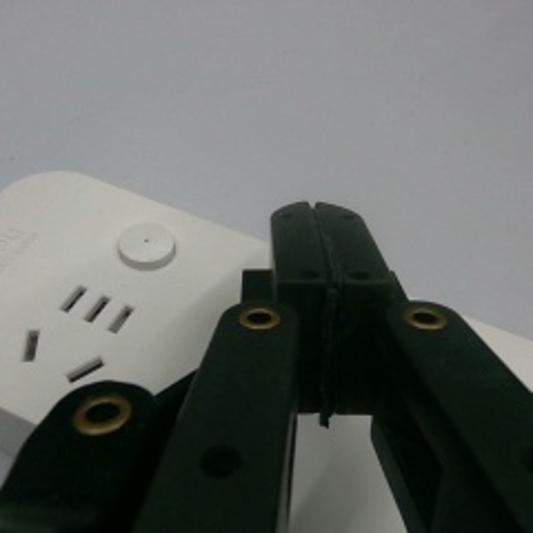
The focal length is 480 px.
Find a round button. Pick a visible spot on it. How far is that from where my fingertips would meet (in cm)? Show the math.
Where the fingertips would meet: at (299, 245), depth: about 10.8 cm
Round button: at (147, 243), depth: about 12.5 cm
Forward = object depth - fingertip depth = 12.5 - 10.8 = 1.7 cm
Right of the fingertips: about -3.8 cm
Down from the fingertips: about -0.1 cm
Distance = sqrt(forward^2 + right^2 + down^2) = sqrt(1.7^2 + (-3.8)^2 + (-0.1)^2) = 4.2 cm
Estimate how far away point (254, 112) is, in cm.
23.7
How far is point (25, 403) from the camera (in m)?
0.096
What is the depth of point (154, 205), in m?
0.137
